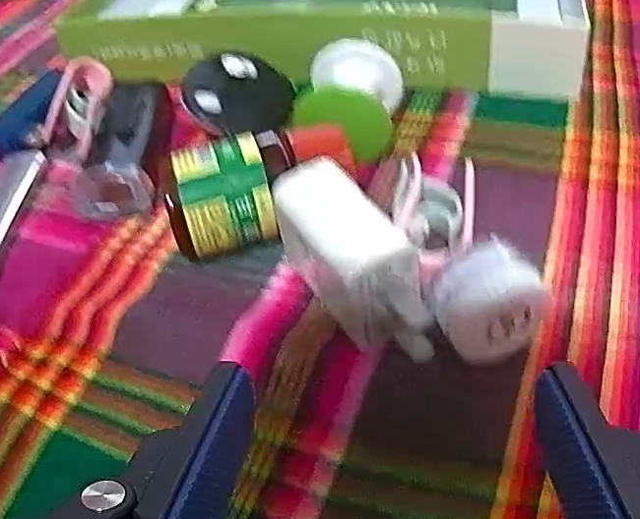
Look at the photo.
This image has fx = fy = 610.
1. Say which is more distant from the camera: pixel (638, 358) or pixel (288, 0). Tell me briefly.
Of the pair pixel (638, 358) and pixel (288, 0), the one farther out is pixel (288, 0).
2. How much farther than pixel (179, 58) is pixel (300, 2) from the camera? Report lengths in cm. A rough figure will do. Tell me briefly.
The extra depth of pixel (300, 2) over pixel (179, 58) is 5 cm.
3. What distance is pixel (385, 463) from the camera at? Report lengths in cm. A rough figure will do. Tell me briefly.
The distance between the lens and pixel (385, 463) is 13 cm.
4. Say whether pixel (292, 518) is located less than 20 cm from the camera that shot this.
yes
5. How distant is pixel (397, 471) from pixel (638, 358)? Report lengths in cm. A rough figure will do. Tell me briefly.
The real-world distance between pixel (638, 358) and pixel (397, 471) is approximately 7 cm.
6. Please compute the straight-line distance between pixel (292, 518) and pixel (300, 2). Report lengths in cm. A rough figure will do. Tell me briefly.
The distance from pixel (292, 518) to pixel (300, 2) is 27 cm.
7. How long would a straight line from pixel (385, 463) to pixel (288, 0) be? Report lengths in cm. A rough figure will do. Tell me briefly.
Pixel (385, 463) and pixel (288, 0) sit about 26 cm from each other.
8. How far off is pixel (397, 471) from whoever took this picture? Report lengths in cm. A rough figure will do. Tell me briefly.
The camera sees pixel (397, 471) at a depth of 13 cm.
